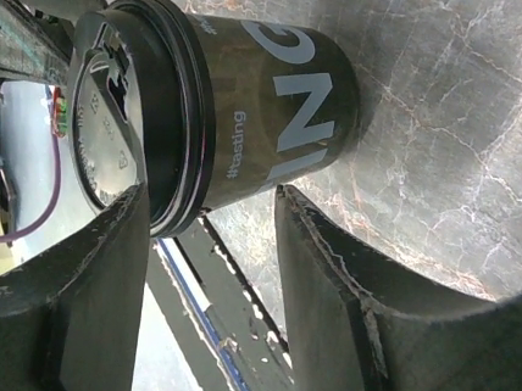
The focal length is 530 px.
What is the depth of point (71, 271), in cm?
8.5
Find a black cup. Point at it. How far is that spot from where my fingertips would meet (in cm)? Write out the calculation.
Where the fingertips would meet: pixel (211, 195), depth ≈ 15.0 cm
Black cup: pixel (214, 100), depth ≈ 16.4 cm
Forward = object depth - fingertip depth = 16.4 - 15.0 = 1.4 cm
Right of the fingertips ≈ 0.1 cm
Down from the fingertips ≈ -2.8 cm
Straight-line distance = √(forward² + right² + down²) = √(1.4² + 0.1² + (-2.8)²) = 3.1 cm
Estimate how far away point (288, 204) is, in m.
0.126
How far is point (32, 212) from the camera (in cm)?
77.7
